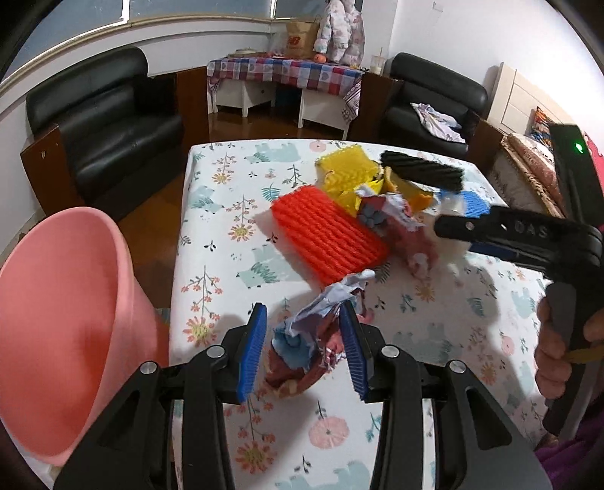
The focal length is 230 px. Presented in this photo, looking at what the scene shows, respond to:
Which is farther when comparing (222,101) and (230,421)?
(222,101)

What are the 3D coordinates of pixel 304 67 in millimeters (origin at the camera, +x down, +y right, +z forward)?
(-1179, 6, 1177)

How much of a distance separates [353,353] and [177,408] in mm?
104

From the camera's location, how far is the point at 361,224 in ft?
0.59

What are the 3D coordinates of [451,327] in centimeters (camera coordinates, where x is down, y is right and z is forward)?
(6.4, 11.9, 15.2)

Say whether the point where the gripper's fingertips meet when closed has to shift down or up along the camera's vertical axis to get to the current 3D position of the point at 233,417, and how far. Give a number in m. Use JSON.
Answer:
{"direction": "down", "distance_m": 0.059}

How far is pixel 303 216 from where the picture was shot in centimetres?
17.9

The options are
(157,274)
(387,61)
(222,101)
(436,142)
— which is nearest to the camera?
(157,274)

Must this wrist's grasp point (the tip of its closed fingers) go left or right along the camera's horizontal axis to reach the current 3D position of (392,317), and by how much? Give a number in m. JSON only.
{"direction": "right", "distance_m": 0.065}

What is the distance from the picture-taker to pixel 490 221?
4.42 inches

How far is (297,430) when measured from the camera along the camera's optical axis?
0.10m

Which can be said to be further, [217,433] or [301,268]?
[301,268]

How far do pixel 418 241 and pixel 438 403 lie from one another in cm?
12.3

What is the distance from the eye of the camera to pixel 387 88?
103.6cm

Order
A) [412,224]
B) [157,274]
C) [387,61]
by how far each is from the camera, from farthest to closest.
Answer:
[387,61], [157,274], [412,224]

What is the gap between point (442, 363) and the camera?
0.13m

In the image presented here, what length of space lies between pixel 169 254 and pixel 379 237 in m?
0.78

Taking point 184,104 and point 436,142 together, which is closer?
point 184,104

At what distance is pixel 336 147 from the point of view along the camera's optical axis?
0.29 metres

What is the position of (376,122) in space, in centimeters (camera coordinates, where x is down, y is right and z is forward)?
(-76.1, 44.0, 121.4)

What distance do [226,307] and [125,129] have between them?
1.08 m

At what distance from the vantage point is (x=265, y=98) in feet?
5.78

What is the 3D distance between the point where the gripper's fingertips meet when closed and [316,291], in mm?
35

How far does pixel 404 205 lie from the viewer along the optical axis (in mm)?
173

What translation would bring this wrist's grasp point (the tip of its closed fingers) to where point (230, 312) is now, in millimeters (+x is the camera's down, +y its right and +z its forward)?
(7, -48, 13)

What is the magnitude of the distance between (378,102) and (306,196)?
1311mm

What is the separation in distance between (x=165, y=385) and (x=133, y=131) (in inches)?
41.91
